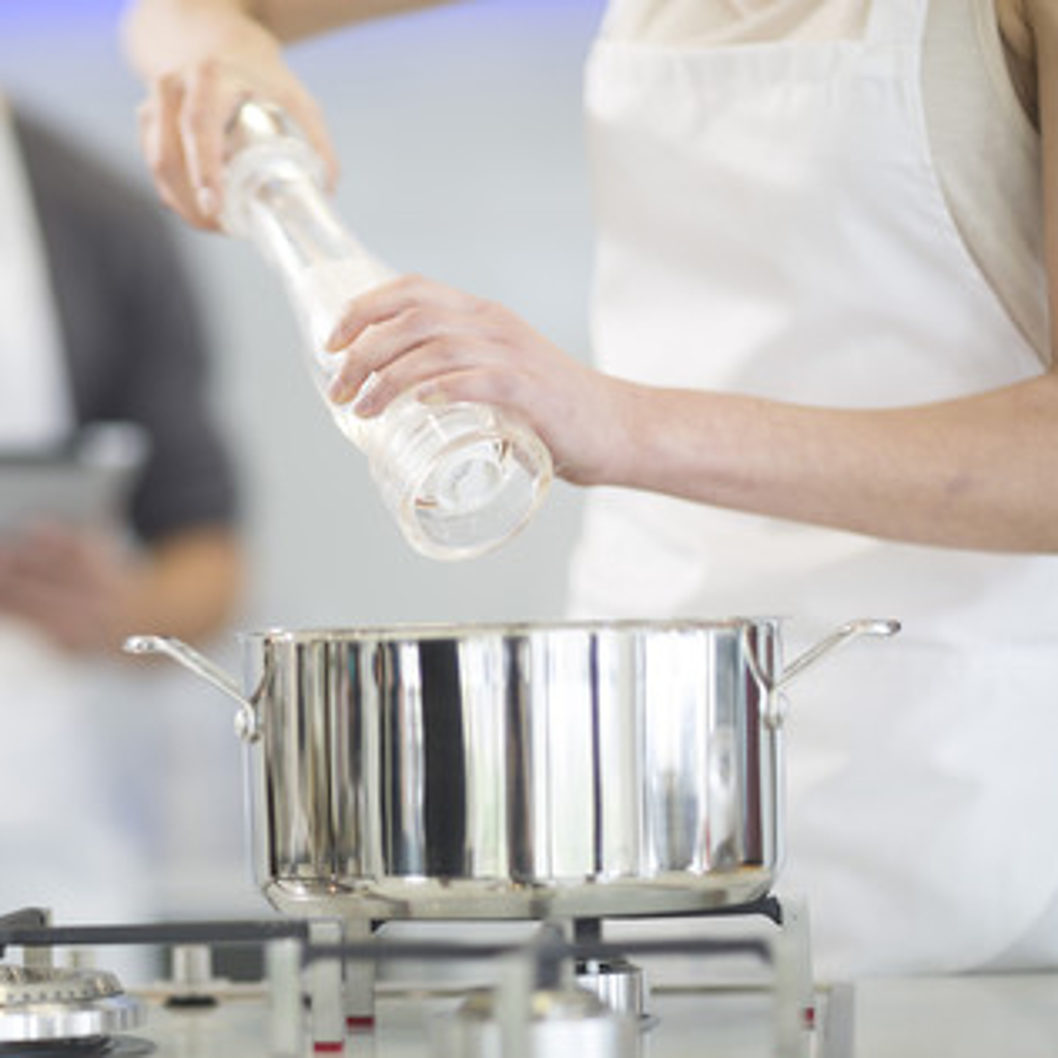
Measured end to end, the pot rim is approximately 0.20 m.
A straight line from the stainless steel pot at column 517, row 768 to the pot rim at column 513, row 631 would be 0.05 m long.
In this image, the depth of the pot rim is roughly 1.36 m.
